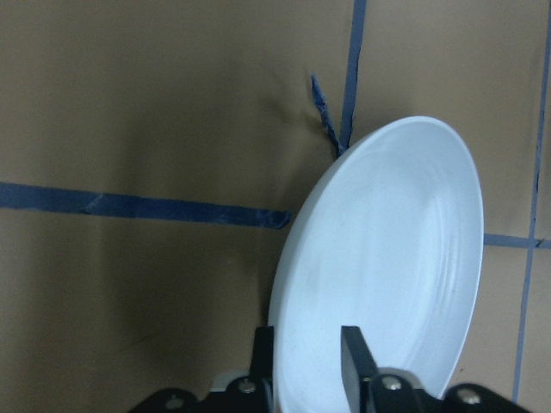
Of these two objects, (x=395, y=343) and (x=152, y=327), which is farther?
(x=395, y=343)

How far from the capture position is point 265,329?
0.154m

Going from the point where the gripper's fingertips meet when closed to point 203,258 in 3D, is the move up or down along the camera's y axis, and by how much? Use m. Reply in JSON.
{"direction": "up", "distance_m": 0.032}

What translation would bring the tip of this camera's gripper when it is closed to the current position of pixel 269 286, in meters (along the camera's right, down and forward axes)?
(-0.017, -0.014, 0.059)

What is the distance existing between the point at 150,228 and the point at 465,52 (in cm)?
27.1

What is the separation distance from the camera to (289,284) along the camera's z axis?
20.7 cm

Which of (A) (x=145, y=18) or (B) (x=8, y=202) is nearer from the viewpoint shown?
(B) (x=8, y=202)

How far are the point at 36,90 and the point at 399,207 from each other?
204 mm

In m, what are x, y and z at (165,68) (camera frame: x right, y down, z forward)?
(-0.052, -0.065, 0.185)

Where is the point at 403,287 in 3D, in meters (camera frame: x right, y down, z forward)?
(0.084, 0.054, 0.268)

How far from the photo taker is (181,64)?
0.189 metres

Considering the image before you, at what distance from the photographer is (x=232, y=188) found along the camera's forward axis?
20.5 centimetres

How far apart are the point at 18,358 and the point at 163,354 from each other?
0.059 metres

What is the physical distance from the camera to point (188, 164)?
19.3cm

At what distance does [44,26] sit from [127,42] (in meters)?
0.032

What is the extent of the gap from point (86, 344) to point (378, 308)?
0.170 metres

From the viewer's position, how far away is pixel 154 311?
18.7 centimetres

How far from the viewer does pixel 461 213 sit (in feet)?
0.892

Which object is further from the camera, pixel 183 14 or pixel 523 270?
pixel 523 270

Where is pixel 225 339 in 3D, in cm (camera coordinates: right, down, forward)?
(-2.7, 6.8, 20.7)

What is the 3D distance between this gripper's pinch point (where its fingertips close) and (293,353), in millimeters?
61

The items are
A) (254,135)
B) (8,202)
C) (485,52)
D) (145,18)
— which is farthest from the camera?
(485,52)

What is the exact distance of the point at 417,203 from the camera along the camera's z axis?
262mm

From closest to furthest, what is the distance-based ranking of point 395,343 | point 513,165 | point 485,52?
point 395,343, point 485,52, point 513,165

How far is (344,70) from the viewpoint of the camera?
0.798 feet

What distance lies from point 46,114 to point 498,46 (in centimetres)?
34.0

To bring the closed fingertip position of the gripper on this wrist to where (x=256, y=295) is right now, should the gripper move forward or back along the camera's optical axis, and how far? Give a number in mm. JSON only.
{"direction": "forward", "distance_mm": 55}
